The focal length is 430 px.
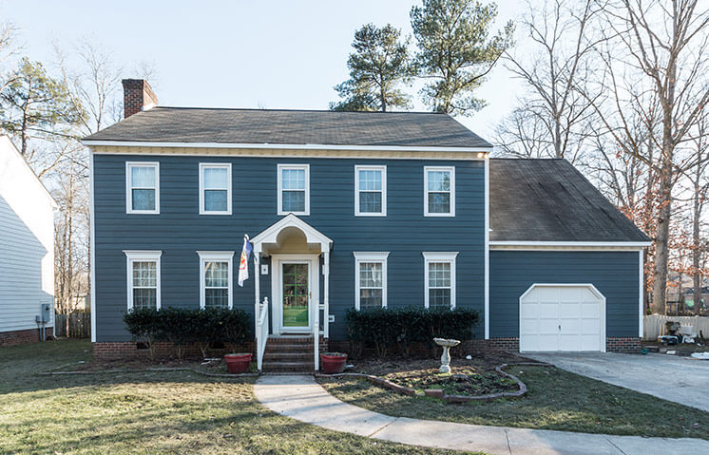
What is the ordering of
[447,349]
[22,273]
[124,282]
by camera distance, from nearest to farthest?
1. [447,349]
2. [124,282]
3. [22,273]

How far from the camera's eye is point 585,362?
36.1 ft

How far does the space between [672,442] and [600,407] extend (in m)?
1.52

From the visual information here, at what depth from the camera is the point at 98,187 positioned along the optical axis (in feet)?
37.4

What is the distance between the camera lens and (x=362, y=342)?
1141 centimetres

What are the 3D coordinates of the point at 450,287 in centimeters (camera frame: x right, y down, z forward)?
(273, 169, 1216)

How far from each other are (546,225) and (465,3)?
48.8 feet

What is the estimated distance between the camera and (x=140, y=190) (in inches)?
457

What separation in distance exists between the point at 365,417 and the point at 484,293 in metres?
6.80

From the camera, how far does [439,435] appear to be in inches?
224

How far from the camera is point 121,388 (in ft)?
26.1

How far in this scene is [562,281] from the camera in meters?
12.6

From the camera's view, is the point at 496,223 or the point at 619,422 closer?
the point at 619,422

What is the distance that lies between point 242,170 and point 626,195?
23.7 metres

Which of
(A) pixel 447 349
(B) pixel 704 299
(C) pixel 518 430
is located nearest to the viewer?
(C) pixel 518 430

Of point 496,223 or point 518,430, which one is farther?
point 496,223

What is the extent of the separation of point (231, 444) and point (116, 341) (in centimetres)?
772

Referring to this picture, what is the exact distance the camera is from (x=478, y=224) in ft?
40.2

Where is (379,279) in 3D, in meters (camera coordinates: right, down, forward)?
(0.71, 1.47, 12.06)

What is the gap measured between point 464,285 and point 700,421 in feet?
20.6

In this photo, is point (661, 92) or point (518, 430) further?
point (661, 92)

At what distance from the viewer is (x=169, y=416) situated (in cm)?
628

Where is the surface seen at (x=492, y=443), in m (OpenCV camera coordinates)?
(1.75, 2.73, 5.45)
